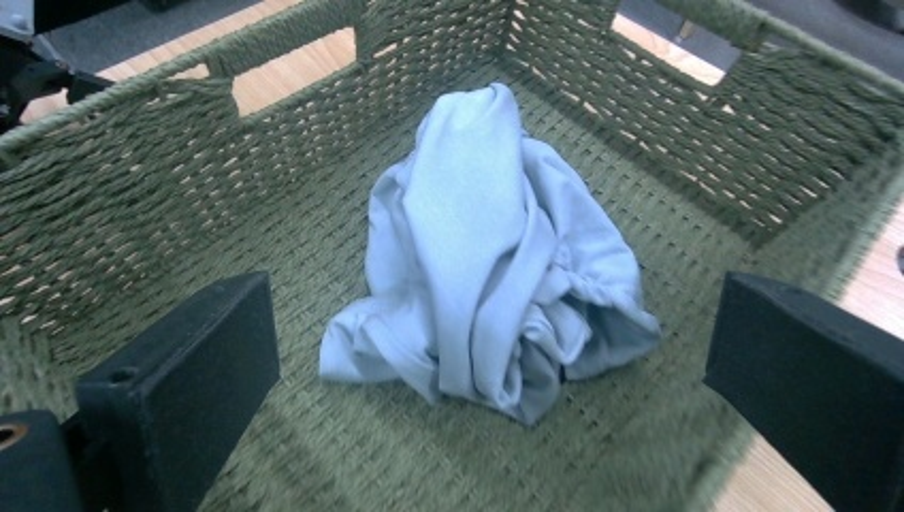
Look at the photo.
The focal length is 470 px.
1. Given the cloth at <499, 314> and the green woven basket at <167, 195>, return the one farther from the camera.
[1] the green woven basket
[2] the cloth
1
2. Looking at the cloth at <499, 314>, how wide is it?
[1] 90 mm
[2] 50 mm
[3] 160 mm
3
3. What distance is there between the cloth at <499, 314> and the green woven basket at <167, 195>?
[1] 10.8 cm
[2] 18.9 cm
2
